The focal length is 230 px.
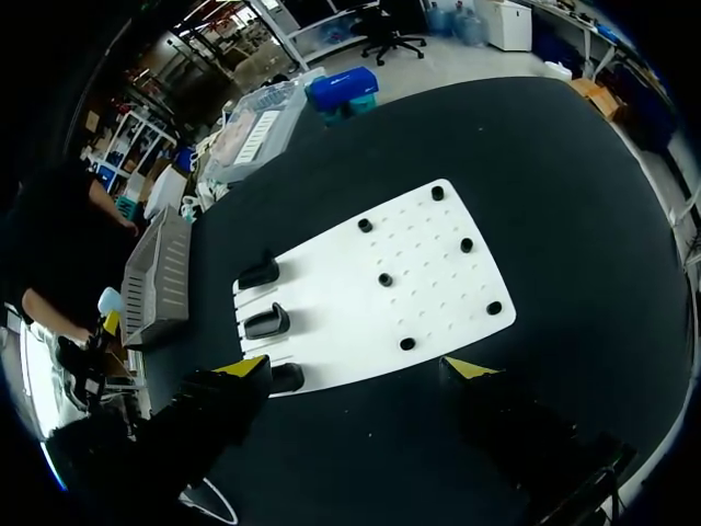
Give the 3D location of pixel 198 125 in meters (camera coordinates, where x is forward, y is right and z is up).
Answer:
(2.312, -2.340, 2.241)

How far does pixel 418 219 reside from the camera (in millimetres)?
215

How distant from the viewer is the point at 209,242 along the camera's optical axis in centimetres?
35.4

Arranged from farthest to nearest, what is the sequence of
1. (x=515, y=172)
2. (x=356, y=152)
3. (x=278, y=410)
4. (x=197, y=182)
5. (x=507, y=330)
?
(x=197, y=182)
(x=356, y=152)
(x=278, y=410)
(x=515, y=172)
(x=507, y=330)

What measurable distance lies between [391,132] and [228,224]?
0.29 meters

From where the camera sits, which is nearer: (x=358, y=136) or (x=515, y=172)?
(x=515, y=172)

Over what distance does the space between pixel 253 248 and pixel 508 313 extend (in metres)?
0.31

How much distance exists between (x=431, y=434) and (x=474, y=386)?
0.16 metres

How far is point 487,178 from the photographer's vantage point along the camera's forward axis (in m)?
0.20

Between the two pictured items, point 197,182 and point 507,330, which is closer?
point 507,330

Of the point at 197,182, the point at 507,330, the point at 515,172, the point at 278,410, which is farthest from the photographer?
the point at 197,182

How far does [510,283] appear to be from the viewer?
0.575 ft

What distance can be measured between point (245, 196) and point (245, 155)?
0.36 metres

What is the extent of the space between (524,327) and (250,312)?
11.85 inches

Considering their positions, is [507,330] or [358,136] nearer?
[507,330]

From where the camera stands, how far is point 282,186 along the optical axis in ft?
1.02

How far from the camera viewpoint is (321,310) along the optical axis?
0.756 ft

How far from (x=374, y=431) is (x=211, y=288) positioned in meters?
0.31

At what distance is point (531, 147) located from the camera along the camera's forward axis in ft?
0.62

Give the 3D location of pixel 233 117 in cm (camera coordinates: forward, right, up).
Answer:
(56.0, -40.5, 52.6)

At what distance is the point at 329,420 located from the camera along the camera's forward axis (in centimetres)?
20.7

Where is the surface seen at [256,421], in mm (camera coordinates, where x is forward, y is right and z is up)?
(238, -129, -191)

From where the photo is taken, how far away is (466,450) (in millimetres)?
152
